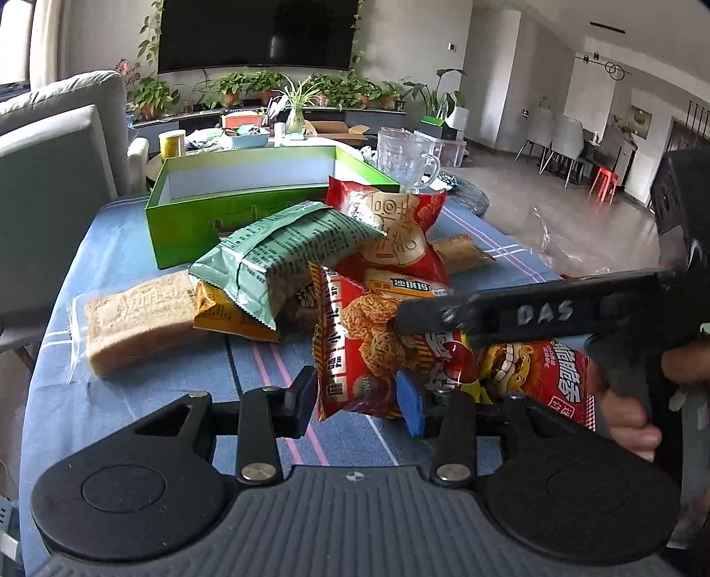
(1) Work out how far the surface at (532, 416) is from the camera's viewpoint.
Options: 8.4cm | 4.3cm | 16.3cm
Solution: 8.4cm
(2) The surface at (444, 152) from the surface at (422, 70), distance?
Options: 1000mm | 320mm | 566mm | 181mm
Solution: 1000mm
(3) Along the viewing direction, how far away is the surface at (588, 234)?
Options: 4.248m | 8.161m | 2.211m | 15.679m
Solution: 2.211m
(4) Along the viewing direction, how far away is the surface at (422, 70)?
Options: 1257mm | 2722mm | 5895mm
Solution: 2722mm
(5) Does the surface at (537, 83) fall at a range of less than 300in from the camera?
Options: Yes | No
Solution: Yes
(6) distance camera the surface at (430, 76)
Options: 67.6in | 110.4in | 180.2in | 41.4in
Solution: 110.4in
